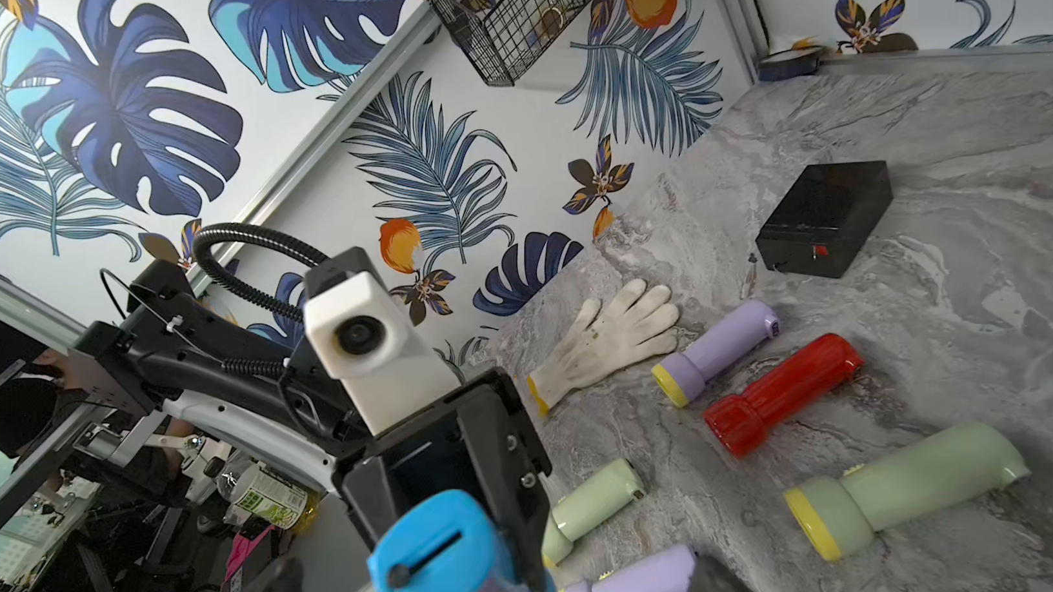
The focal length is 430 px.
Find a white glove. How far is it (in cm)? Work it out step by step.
Position in the image: (601, 345)
Endpoints: (529, 376), (672, 304)
Size in the image = sqrt((672 - 529)^2 + (376 - 304)^2) = 160 px
Physical size: about 20.8 cm
Depth = focal length * physical size / size in the image = 430 * 20.8 / 160 = 55.9 cm
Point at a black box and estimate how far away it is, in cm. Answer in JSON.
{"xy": [815, 229], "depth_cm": 40.8}
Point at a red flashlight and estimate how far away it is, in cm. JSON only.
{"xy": [742, 418], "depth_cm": 36.0}
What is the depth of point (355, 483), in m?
0.19
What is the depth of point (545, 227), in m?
0.78
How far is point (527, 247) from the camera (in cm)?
78.8
